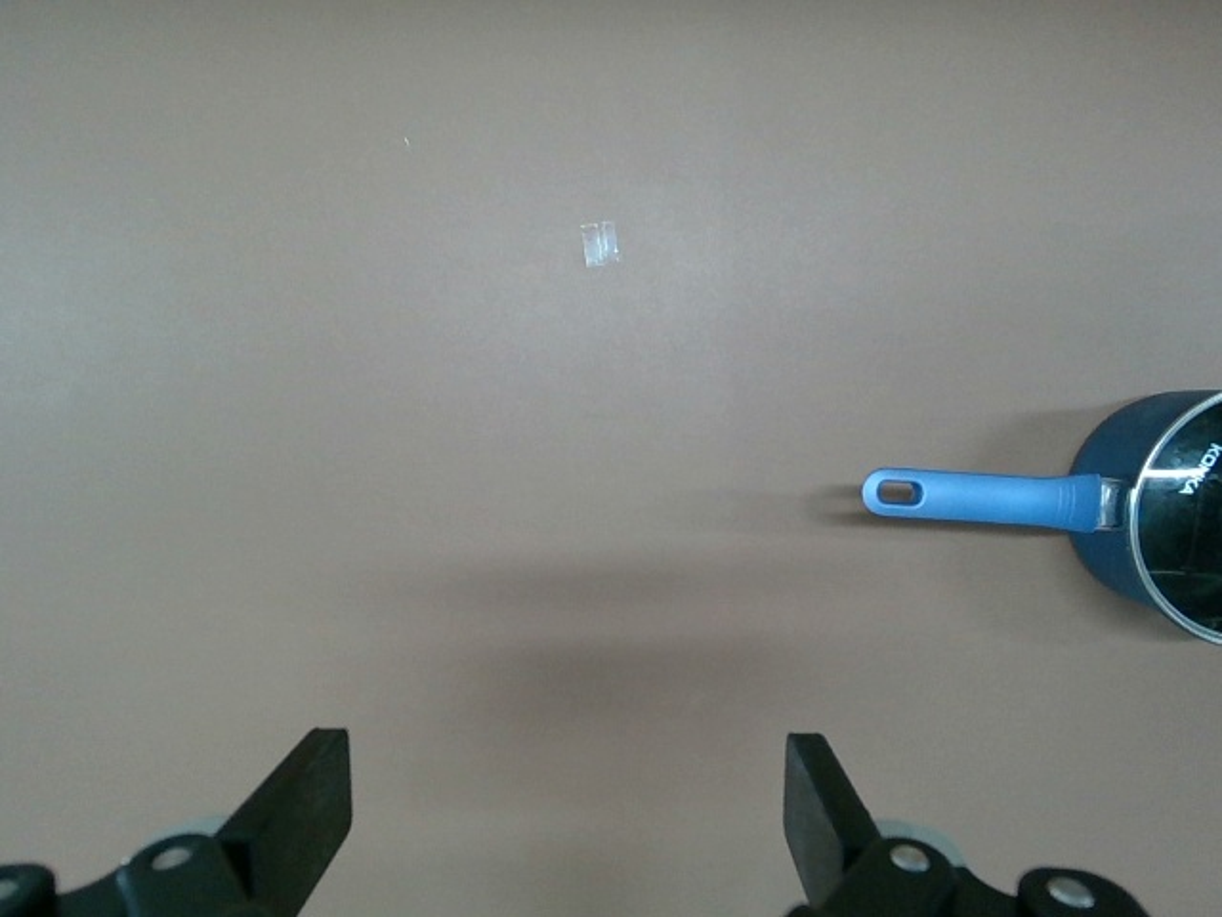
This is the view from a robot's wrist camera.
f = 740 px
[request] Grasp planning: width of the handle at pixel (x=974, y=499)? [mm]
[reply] That'd be about 31 millimeters.
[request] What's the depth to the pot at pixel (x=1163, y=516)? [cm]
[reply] The pot at pixel (x=1163, y=516) sits about 45.9 centimeters away.
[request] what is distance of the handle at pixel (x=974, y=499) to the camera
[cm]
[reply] Approximately 45.2 centimeters.
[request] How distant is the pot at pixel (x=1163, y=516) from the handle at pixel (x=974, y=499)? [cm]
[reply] I'd say 12.4 centimeters.
